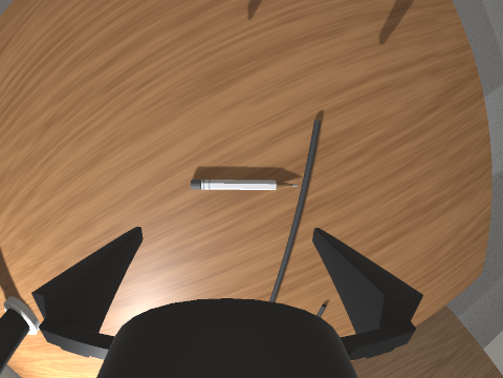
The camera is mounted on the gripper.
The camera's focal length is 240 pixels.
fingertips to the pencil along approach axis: 7.9 centimetres
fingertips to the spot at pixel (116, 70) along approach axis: 8.5 centimetres
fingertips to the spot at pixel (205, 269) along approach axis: 9.2 centimetres
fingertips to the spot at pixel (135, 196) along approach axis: 9.0 centimetres
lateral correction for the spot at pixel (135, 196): left
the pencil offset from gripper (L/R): 0.9 centimetres right
